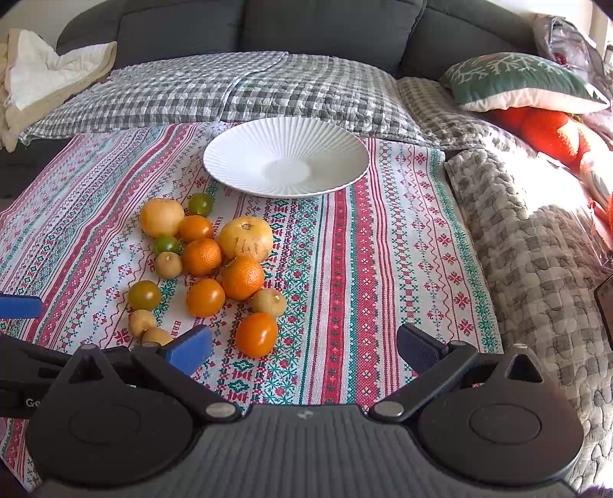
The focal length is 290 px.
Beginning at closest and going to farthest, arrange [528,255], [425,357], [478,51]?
[425,357]
[528,255]
[478,51]

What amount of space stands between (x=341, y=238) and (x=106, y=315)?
0.250 metres

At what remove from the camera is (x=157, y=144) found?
0.420 m

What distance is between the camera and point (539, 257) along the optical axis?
0.228 m

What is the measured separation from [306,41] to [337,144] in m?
0.634

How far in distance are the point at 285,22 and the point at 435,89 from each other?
1.721 ft

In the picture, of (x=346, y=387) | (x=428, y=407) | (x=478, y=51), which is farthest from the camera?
(x=478, y=51)

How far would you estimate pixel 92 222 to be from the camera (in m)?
0.295

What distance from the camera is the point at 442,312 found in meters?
0.242

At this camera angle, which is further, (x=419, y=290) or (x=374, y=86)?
(x=374, y=86)

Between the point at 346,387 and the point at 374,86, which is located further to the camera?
the point at 374,86

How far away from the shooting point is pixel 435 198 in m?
0.357

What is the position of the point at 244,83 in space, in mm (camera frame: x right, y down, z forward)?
(-118, -351, 479)

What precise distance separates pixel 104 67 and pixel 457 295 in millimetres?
1365

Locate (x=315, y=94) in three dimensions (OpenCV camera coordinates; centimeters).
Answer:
(2.0, -30.1, 45.4)

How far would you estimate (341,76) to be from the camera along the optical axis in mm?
588

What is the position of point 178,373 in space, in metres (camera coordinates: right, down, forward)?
(-0.036, 0.032, 0.071)

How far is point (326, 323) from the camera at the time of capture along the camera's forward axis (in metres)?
0.234

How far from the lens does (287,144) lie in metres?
0.397

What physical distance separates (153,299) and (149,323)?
26 millimetres

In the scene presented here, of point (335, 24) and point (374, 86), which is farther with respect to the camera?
point (335, 24)

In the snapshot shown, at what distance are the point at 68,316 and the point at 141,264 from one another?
0.099m

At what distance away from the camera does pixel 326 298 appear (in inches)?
9.78
